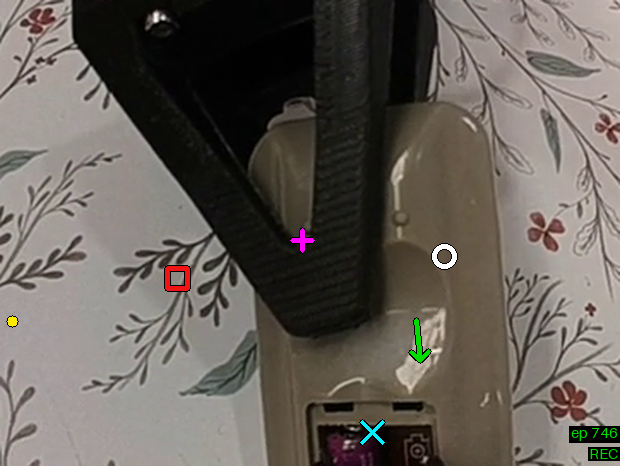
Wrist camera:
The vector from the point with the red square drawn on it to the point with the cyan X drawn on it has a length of 9 cm.
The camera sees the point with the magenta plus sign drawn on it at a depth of 10 cm.
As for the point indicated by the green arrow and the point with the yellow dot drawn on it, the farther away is the point with the yellow dot drawn on it.
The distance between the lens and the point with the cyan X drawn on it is 10 cm.
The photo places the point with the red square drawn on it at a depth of 17 cm.
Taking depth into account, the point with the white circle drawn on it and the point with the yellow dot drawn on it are 13 cm apart.
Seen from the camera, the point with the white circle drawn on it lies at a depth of 10 cm.
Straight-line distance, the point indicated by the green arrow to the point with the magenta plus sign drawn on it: 3 cm.
